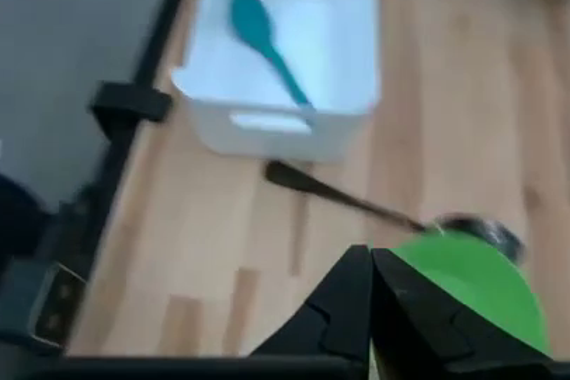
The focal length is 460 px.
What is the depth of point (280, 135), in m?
0.328
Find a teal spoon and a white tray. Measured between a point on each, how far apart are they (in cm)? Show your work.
Teal spoon: pixel (266, 38), depth ≈ 41.0 cm
White tray: pixel (280, 90), depth ≈ 39.5 cm
Gap across the image ≈ 5.2 cm
Depth gap = 41.0 − 39.5 = 1.5 cm
Total distance = √(gap across the image² + depth gap²) = √(5.2² + 1.5²) = 5.4 cm
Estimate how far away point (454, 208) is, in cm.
37.1
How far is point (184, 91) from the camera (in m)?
0.290
